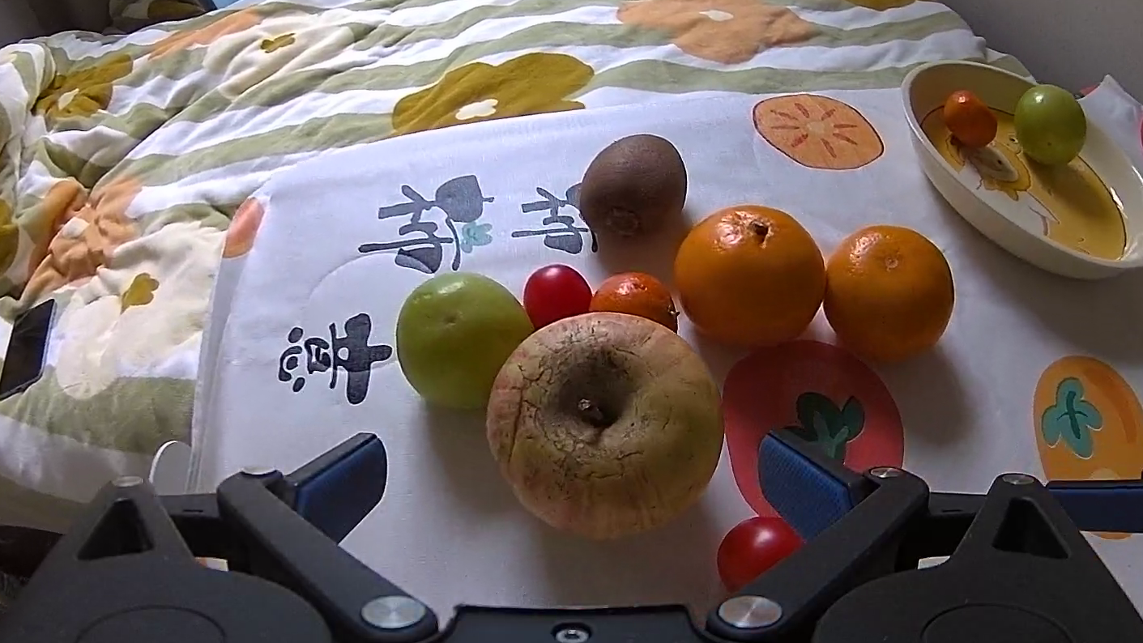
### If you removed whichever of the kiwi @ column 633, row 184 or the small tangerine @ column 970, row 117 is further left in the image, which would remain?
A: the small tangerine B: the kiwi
A

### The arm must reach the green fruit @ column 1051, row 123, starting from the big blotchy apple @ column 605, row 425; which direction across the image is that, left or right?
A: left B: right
B

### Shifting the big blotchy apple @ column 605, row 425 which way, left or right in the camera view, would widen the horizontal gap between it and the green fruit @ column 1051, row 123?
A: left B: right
A

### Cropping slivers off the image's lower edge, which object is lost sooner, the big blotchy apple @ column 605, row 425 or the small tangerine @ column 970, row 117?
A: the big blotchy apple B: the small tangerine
A

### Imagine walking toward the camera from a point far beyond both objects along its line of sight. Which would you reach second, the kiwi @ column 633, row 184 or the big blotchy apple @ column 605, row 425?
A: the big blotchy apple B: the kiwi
A

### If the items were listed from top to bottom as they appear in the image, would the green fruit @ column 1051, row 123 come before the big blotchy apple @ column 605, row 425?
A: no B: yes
B

